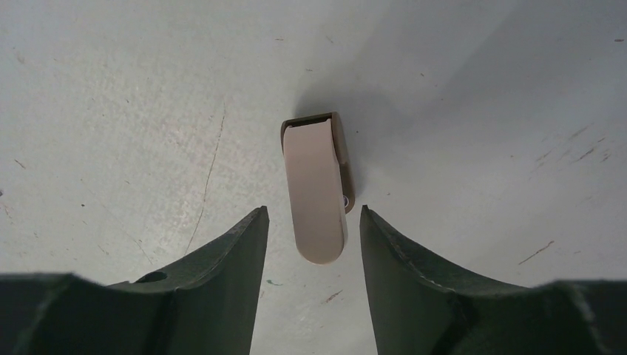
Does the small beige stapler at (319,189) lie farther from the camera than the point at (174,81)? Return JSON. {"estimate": false}
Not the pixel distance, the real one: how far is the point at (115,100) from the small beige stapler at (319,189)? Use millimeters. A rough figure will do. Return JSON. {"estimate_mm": 127}
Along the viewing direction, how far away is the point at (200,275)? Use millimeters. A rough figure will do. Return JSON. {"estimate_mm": 73}
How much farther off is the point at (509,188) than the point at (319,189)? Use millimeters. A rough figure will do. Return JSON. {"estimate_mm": 41}
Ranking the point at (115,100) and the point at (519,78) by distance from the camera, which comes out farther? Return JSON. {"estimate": "point at (115,100)"}
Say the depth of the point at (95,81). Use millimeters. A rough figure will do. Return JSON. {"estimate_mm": 169}
